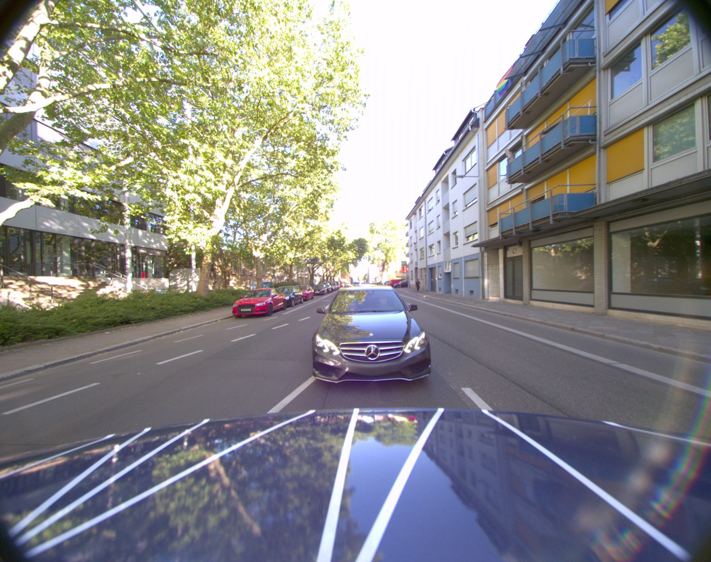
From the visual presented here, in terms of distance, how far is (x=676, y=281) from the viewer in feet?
41.7

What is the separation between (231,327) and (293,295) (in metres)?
7.18

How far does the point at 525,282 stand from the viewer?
13.1 meters

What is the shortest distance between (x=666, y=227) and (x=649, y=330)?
9.78ft

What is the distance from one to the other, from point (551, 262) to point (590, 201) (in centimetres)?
445

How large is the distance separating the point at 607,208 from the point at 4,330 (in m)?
16.9

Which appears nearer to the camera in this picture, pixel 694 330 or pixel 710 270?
pixel 694 330

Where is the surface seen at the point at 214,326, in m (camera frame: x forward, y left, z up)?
(11.11, 6.34, -1.88)

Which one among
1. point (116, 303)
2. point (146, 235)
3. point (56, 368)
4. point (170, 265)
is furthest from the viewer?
point (170, 265)

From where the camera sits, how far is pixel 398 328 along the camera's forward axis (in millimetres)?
4171

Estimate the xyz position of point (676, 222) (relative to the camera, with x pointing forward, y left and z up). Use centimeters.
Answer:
(691, -884, 170)

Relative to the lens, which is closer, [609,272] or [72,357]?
[72,357]

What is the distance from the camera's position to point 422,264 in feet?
115

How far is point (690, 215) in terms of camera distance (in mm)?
6606

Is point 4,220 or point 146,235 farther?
point 146,235

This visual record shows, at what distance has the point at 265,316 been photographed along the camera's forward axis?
1232cm

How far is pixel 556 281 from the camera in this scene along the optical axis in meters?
12.8

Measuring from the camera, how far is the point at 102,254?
87.9 ft

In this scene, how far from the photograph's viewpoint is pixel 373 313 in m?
5.65

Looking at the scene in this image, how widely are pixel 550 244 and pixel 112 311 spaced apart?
60.0 feet

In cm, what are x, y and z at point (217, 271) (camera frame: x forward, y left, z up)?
(4222, 2350, 205)

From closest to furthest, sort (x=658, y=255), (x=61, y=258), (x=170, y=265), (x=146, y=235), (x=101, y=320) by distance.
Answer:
(x=101, y=320) → (x=658, y=255) → (x=61, y=258) → (x=146, y=235) → (x=170, y=265)

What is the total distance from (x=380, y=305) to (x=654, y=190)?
907 cm
